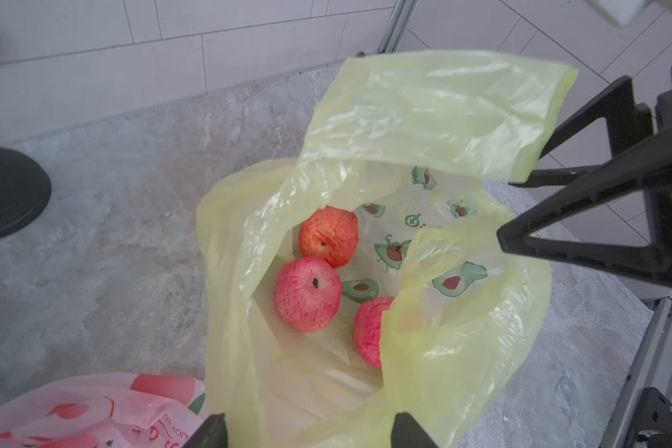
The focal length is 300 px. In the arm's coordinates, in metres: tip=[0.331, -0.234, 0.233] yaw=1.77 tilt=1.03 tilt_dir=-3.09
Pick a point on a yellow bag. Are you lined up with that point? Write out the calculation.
Yellow bag: at (428, 116)
Going straight down, the gripper lands at: (257, 437)
Offset right in the picture ≈ 0.040 m
Offset up in the picture ≈ 0.105 m
Picture right, in the arm's axes = (cos(yaw), sin(yaw)) = (cos(1.77), sin(1.77)) = (-0.198, 0.980)
Picture up, in the arm's axes = (-sin(yaw), cos(yaw)) = (-0.980, -0.198)
Move = offset right × picture right + offset up × picture up = 0.040 × (-0.198, 0.980) + 0.105 × (-0.980, -0.198) = (-0.111, 0.018) m
Goal = tip + move = (0.331, -0.234) + (-0.111, 0.018) = (0.220, -0.216) m
Length of the move = √((-0.111)² + 0.018²) = 0.112 m
Lined up (within 0.02 m)? 0.112 ≥ 0.02, so no
